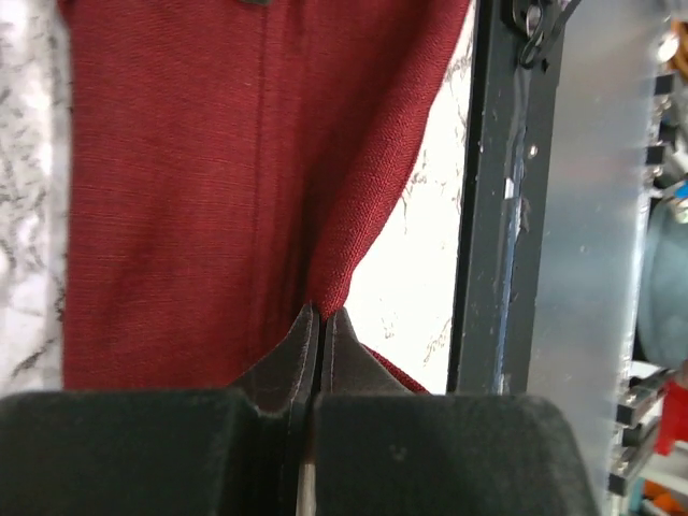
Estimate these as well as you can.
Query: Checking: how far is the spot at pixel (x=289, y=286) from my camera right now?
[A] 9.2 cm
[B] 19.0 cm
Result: B
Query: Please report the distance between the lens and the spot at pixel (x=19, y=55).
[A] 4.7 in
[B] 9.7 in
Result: A
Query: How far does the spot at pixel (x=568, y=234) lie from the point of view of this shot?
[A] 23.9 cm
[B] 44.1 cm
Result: B
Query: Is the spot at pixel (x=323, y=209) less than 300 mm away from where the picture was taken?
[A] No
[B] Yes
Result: B
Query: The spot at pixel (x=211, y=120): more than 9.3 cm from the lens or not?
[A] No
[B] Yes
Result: B
